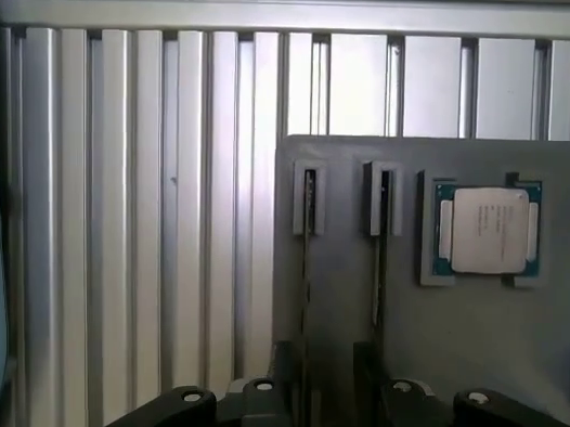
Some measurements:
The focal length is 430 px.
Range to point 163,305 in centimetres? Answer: 23.4
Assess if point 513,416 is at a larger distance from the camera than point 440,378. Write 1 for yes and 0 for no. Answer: 0
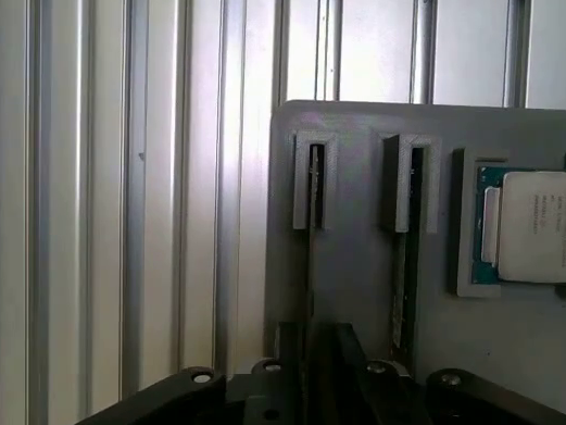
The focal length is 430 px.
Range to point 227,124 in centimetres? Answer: 18.1
